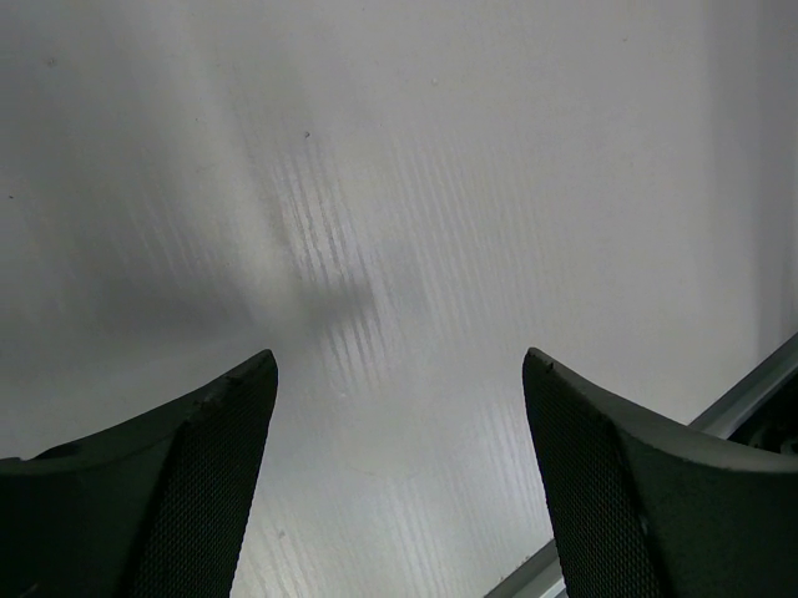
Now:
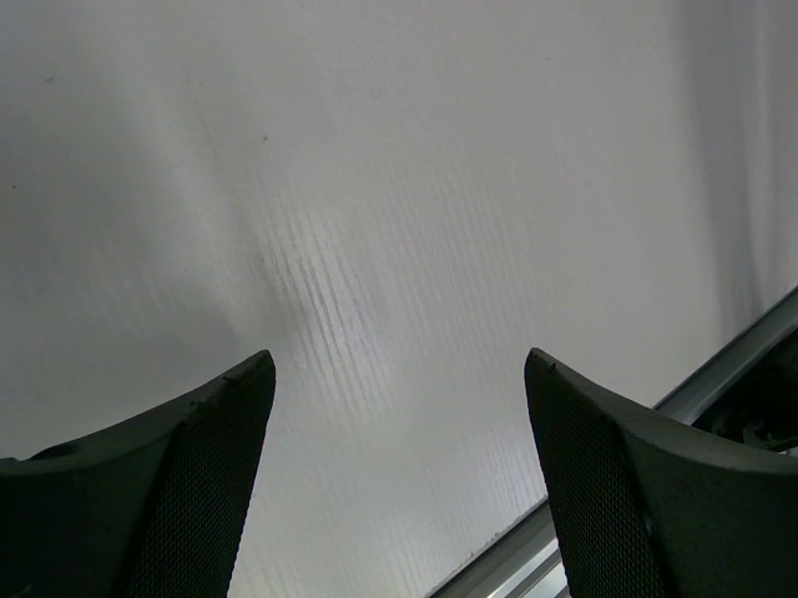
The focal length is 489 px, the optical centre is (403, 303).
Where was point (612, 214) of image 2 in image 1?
[672, 219]
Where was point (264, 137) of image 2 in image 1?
[306, 133]
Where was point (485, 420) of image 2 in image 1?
[524, 442]
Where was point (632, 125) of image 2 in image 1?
[703, 118]
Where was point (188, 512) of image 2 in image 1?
on the gripper
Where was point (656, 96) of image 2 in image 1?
[732, 85]
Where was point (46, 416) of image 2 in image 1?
hidden
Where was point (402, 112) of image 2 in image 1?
[461, 104]
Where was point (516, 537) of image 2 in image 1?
[544, 557]
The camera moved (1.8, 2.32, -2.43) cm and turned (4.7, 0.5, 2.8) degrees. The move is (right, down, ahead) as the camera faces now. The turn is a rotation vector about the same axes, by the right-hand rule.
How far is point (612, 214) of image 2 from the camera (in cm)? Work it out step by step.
In image 1: (672, 219)
Lens distortion: small
Without the rotation = (672, 219) rotated by (-4.7, -0.5, -2.8) degrees = (660, 247)
Parallax in x = 660 − 612 = 48 px
Pixels from centre = 660 − 403 = 257 px
Depth = (focal length × move right − pixels from centre × move ahead) ÷ parallax = (489 × 1.8 − 257 × (-2.43)) ÷ 48 = (880.2 − (-624.51)) ÷ 48 = 1504.71 ÷ 48 = 31.3 cm
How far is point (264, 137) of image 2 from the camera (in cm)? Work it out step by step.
In image 1: (306, 133)
Lens distortion: small
Without the rotation = (306, 133) rotated by (-4.7, -0.5, -2.8) degrees = (297, 181)
Parallax in y = 181 − 137 = 44 px
Pixels from centre = 181 − 303 = -122 px
Depth = (focal length × move down − pixels from centre × move ahead) ÷ parallax = (489 × 2.32 − (-122) × (-2.43)) ÷ 44 = (1134.48 − 296.46) ÷ 44 = 838.02 ÷ 44 = 19.0 cm
